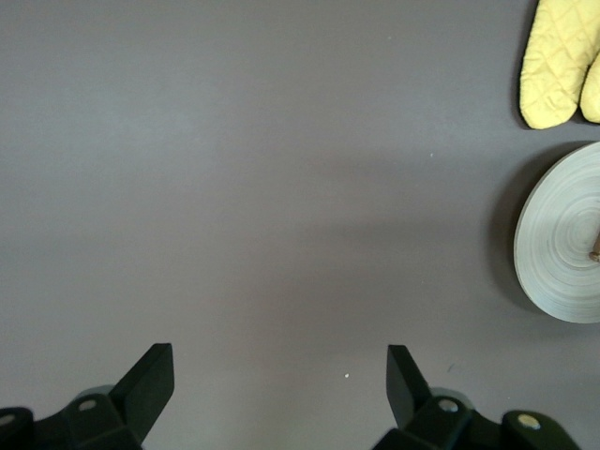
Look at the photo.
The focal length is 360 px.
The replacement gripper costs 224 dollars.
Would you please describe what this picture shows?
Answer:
A plain grey surface is seen from above, with a yellow quilted mitt and a round whitish disc at the right edge and two black gripper fingers at the bottom.
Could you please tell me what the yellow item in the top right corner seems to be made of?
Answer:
It seems to be made of quilted fabric.
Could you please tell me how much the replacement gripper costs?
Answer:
224 dollars.
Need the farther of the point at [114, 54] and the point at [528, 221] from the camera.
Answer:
Of the point at [114, 54] and the point at [528, 221], the one farther from the camera is the point at [528, 221].
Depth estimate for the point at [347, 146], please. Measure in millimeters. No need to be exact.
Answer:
In this image, the depth of the point at [347, 146] is roughly 539 mm.
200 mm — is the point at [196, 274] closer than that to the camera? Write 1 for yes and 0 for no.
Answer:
0
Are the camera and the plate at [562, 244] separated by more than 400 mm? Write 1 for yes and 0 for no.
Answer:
1
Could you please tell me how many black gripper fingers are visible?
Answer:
Two gripper fingers.
